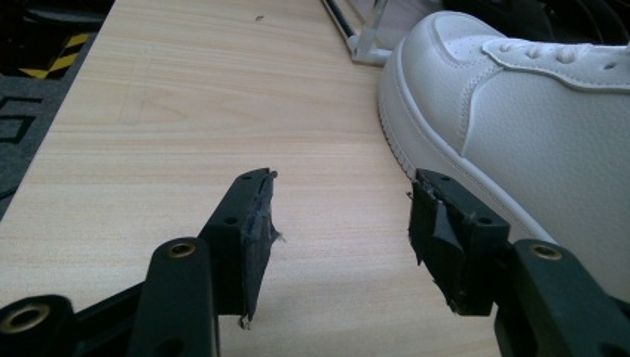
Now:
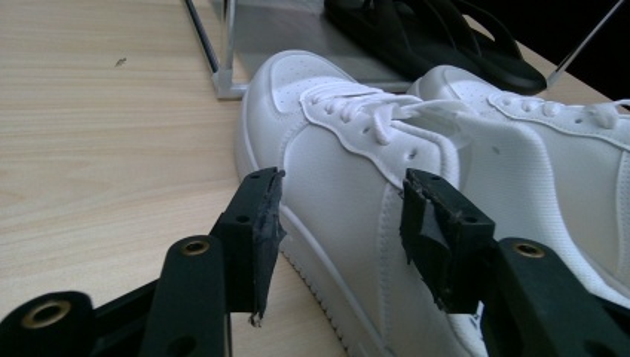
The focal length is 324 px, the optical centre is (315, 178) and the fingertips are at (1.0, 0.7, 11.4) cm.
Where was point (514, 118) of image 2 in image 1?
out of view
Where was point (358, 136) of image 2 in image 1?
[598, 72]
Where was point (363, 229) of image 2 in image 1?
[596, 177]
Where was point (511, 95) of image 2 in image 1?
out of view
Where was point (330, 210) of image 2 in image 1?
[541, 157]
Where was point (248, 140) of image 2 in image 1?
[409, 92]
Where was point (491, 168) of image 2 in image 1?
out of view
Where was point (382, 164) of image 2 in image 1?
out of view
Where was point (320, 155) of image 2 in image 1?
[524, 99]
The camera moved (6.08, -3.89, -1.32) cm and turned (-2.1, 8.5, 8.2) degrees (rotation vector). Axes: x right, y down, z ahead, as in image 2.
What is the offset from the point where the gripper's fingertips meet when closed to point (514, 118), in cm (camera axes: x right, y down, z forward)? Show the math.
Same point in image 1: out of view, so can't triangulate
Depth by eye ≈ 23.4 cm
Right of the camera ≈ 14.6 cm
Down from the camera ≈ -4.4 cm
Offset = (right, down, depth) − fingertips = (14.6, -4.4, 23.4) − (1.0, 0.7, 11.4) = (13.6, -5.1, 12.0) cm
Between the fingers? no
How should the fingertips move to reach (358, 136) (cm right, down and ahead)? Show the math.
Same point in image 1: (598, 72)
Lens distortion: small
Without the rotation = (598, 72) rotated by (2.1, -8.5, -8.2) degrees = (509, 38)
Shift in x = 509 − 358 = 151 px
Pixels from centre = 509 − 315 = 194 px
Depth = (focal length × move right − pixels from centre × move ahead) / shift = (324 × 6.08 − 194 × (-1.32)) / 151 = (1969.92 − (-256.08)) / 151 = 2226 / 151 = 14.7 cm
Right of the camera = (x − centre x) × depth / focal length = (358 − 315) × 14.7 / 324 = 2.0 cm
Down from the camera = (y − centre y) × depth / focal length = (136 − 178) × 14.7 / 324 = -1.9 cm
Offset = (right, down, depth) − fingertips = (2.0, -1.9, 14.7) − (1.0, 0.7, 11.4) = (1.0, -2.6, 3.3) cm
Between the fingers? no
